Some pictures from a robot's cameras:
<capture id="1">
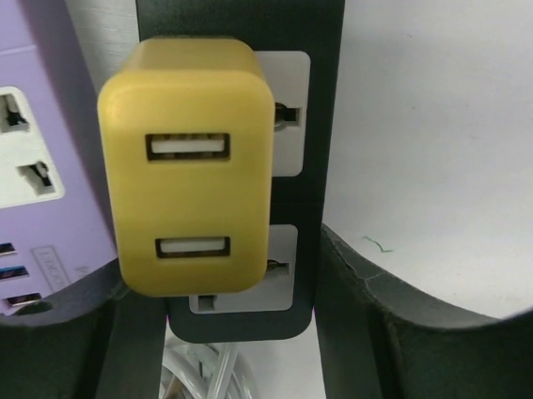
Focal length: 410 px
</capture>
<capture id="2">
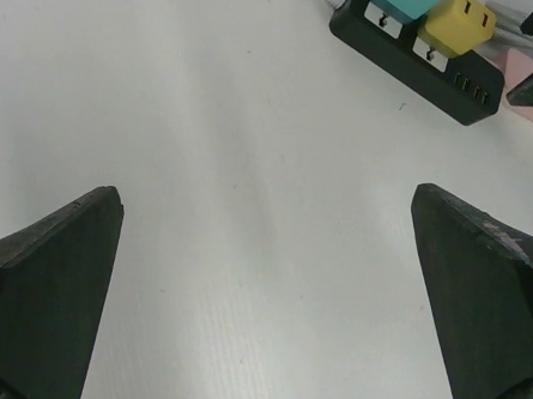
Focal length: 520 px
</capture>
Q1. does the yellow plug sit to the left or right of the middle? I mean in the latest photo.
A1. right

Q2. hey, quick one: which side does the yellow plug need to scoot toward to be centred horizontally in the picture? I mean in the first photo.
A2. right

